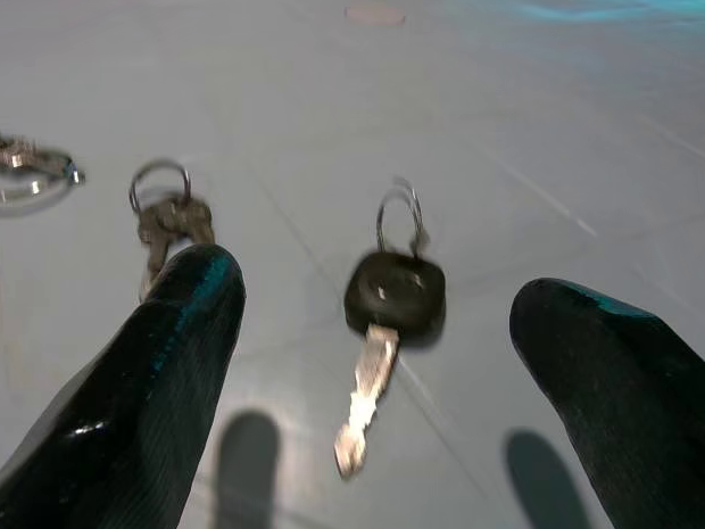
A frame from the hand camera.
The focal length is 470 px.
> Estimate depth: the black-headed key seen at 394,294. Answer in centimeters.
16.7 centimeters
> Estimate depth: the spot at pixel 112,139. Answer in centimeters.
24.1 centimeters
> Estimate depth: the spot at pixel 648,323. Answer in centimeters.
7.3 centimeters
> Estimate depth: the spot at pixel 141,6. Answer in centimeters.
37.0 centimeters
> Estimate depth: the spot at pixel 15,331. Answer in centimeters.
16.2 centimeters
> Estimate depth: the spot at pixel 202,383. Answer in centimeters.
7.9 centimeters
